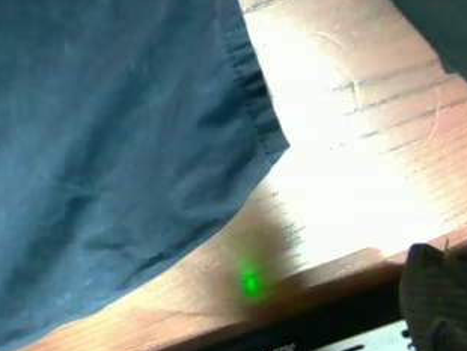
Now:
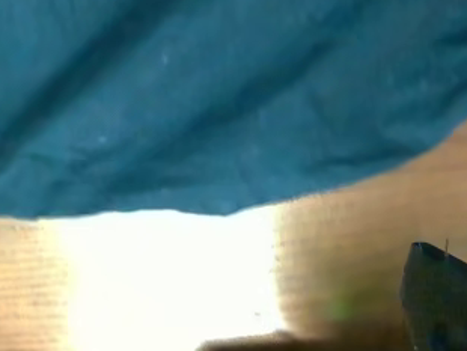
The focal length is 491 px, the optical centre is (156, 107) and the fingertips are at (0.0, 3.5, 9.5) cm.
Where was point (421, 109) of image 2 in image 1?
[209, 188]
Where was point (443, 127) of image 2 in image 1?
[236, 199]
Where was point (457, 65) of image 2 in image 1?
[226, 144]
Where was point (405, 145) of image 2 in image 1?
[213, 217]
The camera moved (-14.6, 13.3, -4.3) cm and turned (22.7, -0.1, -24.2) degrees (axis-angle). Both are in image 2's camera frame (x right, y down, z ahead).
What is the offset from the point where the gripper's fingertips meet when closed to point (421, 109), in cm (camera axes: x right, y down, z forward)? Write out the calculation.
In image 1: (209, 188)
Lens distortion: small
Without the rotation = (209, 188) rotated by (-22.7, 0.1, 24.2) degrees = (129, 427)
Parallax in y = 427 − 109 = 318 px
Pixels from centre = 427 − 107 = 320 px
Depth = (focal length × move down − pixels from centre × move ahead) / parallax = (491 × 13.3 − 320 × (-4.3)) / 318 = (6530.3 − (-1376)) / 318 = 7906.3 / 318 = 24.9 cm
Right of the camera = (x − centre x) × depth / focal length = (421 − 156) × 24.9 / 491 = 13.4 cm
Down from the camera = (y − centre y) × depth / focal length = (109 − 107) × 24.9 / 491 = 0.1 cm
Offset = (right, down, depth) − fingertips = (13.4, 0.1, 24.9) − (0.0, 3.5, 9.5) = (13.4, -3.4, 15.4) cm
Between the fingers? no
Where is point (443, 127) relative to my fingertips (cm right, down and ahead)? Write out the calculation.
In image 1: (236, 199)
Lens distortion: small
Without the rotation = (236, 199) rotated by (-22.7, 0.1, 24.2) degrees = (153, 456)
Parallax in y = 456 − 127 = 329 px
Pixels from centre = 456 − 107 = 349 px
Depth = (focal length × move down − pixels from centre × move ahead) / parallax = (491 × 13.3 − 349 × (-4.3)) / 329 = (6530.3 − (-1500.7)) / 329 = 8031 / 329 = 24.4 cm
Right of the camera = (x − centre x) × depth / focal length = (443 − 156) × 24.4 / 491 = 14.3 cm
Down from the camera = (y − centre y) × depth / focal length = (127 − 107) × 24.4 / 491 = 1.0 cm
Offset = (right, down, depth) − fingertips = (14.3, 1.0, 24.4) − (0.0, 3.5, 9.5) = (14.3, -2.5, 14.9) cm
Between the fingers? no
